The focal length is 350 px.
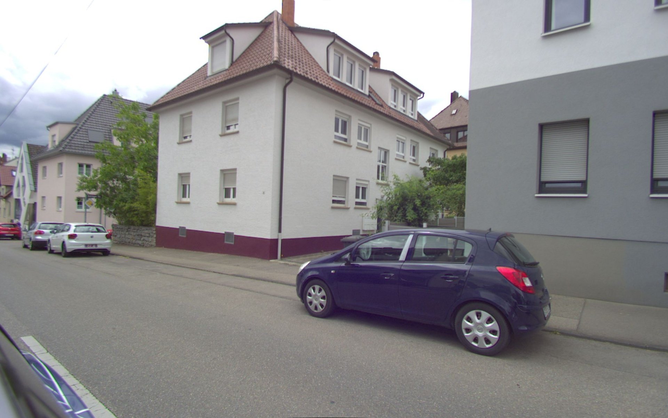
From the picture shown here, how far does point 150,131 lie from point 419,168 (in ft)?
56.5

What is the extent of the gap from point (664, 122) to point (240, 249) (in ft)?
41.5

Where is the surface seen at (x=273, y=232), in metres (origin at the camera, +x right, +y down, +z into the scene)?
(-2.07, 0.88, 12.90)

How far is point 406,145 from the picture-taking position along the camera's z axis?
20.9m

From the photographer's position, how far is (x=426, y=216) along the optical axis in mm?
10509

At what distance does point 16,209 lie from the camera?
43707mm

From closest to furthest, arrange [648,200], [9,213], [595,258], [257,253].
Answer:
[648,200] < [595,258] < [257,253] < [9,213]

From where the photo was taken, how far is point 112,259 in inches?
572

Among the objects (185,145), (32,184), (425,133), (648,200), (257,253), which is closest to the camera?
(648,200)

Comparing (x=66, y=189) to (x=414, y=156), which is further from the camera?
(x=66, y=189)

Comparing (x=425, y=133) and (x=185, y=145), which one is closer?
(x=185, y=145)

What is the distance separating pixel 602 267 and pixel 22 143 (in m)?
55.6

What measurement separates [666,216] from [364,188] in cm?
1279

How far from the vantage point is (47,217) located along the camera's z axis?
3299cm

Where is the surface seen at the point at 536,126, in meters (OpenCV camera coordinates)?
(4.31, -1.64, 7.20)

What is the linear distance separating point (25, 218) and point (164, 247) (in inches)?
1363

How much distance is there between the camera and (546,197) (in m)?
7.12

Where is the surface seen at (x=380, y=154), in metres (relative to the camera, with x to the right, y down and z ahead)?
(2.79, -2.79, 18.86)

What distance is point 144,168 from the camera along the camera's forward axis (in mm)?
20183

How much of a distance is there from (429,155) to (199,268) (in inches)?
693

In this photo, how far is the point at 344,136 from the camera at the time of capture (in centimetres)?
1649

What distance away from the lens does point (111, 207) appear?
884 inches

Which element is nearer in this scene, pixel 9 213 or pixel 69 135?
pixel 69 135
